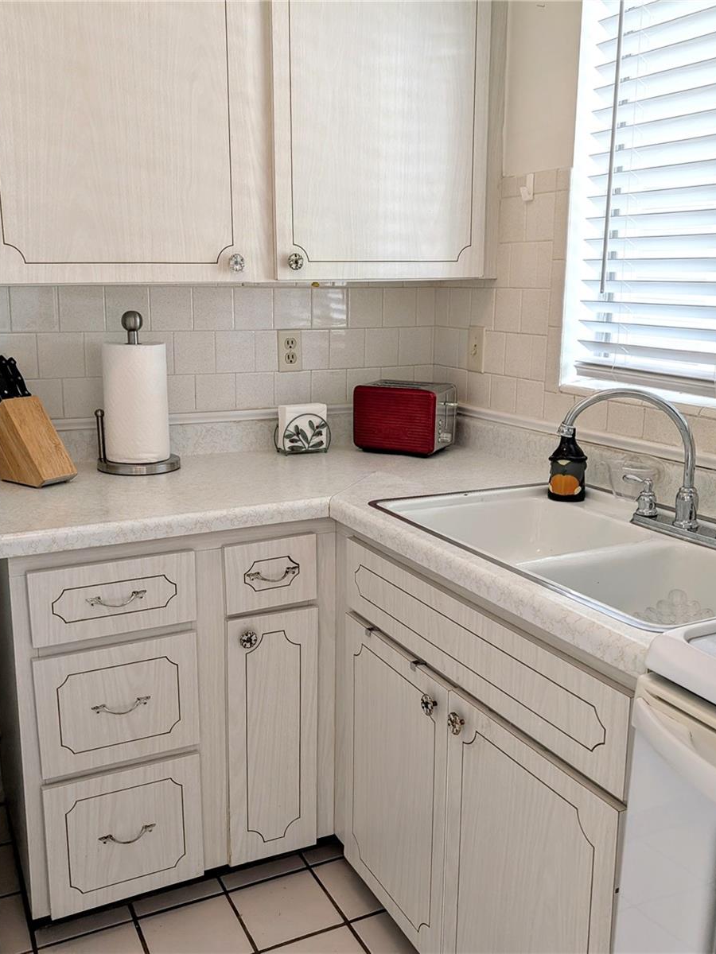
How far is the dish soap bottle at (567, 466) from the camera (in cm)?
187.5
